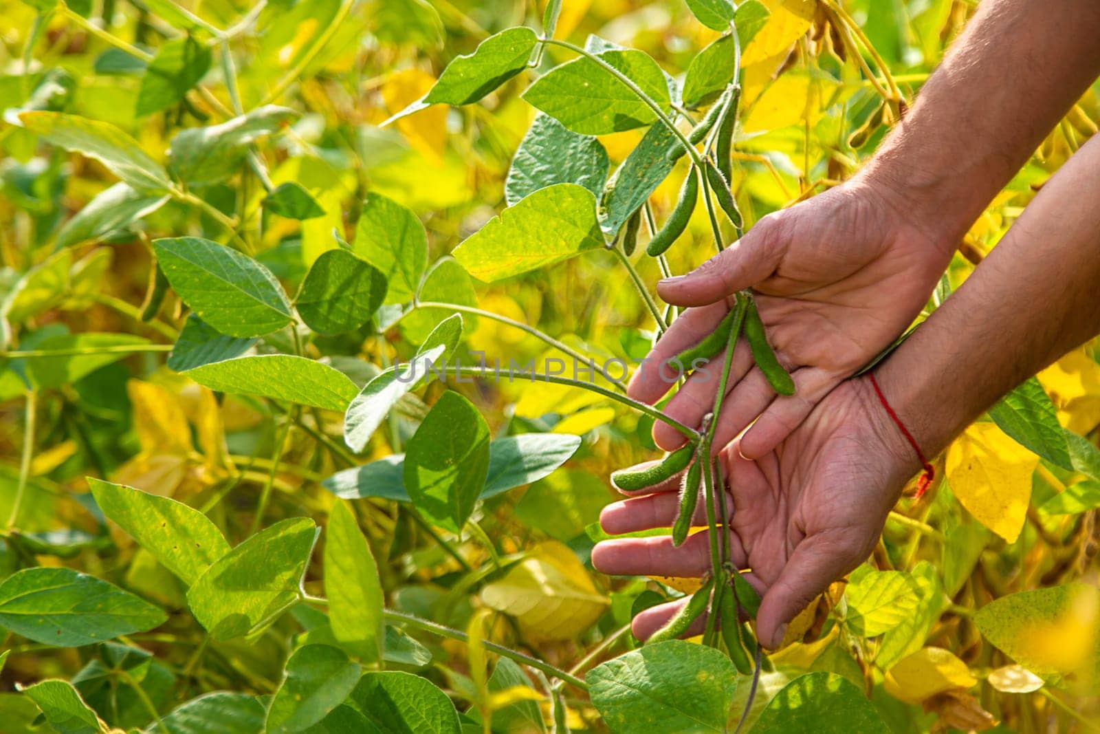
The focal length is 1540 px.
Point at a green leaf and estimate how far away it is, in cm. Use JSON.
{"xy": [278, 381], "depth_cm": 68.8}
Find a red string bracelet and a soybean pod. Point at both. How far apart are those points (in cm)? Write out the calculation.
Red string bracelet: at (911, 441), depth ≈ 77.5 cm
Soybean pod: at (766, 353), depth ≈ 75.1 cm
Offset in the image plane ≈ 8.8 cm
Depth offset = 77.5 - 75.1 = 2.4 cm
Total distance = sqrt(offset in the image plane^2 + depth offset^2) = sqrt(8.8^2 + 2.4^2) = 9.1 cm
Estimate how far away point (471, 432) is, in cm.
72.5
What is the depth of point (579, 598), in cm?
79.9
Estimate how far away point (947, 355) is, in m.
0.765
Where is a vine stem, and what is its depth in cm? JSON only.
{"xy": [588, 387], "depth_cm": 69.6}
